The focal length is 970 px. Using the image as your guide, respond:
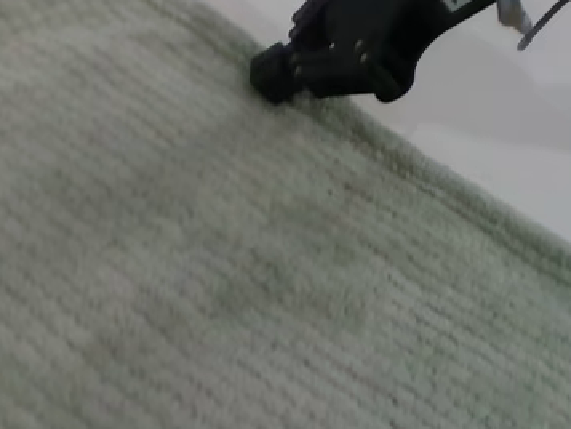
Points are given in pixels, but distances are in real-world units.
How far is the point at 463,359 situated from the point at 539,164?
147 mm

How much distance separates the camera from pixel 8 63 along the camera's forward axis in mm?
405

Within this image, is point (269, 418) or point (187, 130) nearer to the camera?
point (269, 418)

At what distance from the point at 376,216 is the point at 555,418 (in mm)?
108

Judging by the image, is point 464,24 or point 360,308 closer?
point 360,308

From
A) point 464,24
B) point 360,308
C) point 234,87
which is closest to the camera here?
point 360,308

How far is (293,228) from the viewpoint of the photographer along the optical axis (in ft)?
1.269

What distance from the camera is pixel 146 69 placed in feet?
1.415

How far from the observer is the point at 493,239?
42.0 centimetres

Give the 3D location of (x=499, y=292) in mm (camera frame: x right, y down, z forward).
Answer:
(88, 32, 397)

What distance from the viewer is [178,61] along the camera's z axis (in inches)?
17.42

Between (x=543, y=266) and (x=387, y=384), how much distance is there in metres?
0.110

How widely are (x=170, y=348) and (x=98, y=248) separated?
0.157 ft

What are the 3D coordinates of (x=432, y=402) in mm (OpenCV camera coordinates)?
(52, 67, 344)

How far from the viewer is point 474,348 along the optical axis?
370 millimetres

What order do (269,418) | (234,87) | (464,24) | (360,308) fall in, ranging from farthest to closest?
(464,24) > (234,87) > (360,308) > (269,418)

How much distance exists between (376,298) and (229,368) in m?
0.073

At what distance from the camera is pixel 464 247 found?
41.0 cm

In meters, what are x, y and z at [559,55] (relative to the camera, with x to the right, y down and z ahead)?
(0.157, -0.091, 0.559)

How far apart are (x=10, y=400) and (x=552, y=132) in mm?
315

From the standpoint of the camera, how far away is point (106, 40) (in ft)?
1.428

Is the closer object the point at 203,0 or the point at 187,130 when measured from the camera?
the point at 187,130

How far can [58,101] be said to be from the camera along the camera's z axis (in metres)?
0.397
